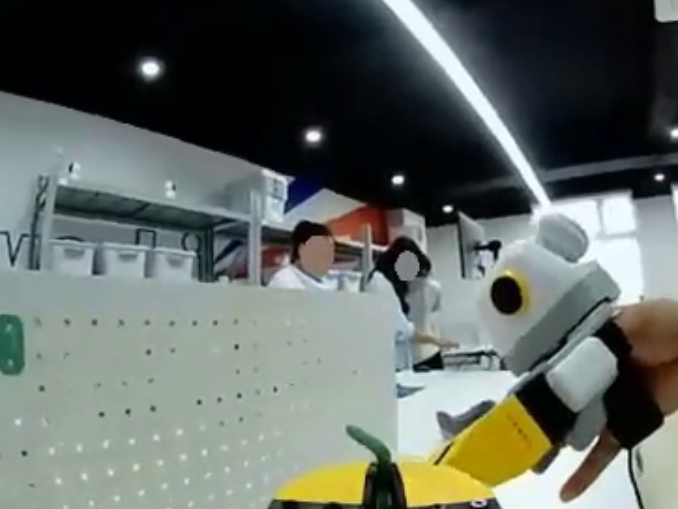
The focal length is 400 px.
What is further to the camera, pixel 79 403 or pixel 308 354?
pixel 308 354

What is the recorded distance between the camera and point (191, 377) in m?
0.347

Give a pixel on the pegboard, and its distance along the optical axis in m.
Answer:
(122,453), 0.273 m

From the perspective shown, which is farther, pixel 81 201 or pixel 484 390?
pixel 81 201

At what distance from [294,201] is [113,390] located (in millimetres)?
3934

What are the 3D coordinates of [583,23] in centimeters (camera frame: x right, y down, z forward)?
(171.0, -172.3, 210.3)

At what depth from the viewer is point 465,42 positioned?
2542 mm

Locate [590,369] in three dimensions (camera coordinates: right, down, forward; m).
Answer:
(0.099, 0.045, 0.128)

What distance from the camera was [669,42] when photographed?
1987 millimetres

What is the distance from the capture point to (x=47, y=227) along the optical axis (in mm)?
1601

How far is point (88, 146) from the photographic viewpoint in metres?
2.393

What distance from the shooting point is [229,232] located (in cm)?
323.2

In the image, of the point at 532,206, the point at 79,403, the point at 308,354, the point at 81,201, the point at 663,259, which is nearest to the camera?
the point at 79,403

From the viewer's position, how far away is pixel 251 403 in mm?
398

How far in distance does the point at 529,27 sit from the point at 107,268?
3154 millimetres

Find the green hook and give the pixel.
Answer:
(379,451)

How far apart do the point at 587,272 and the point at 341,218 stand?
182.26 inches

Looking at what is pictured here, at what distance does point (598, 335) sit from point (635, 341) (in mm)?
53

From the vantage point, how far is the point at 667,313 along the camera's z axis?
0.554 ft
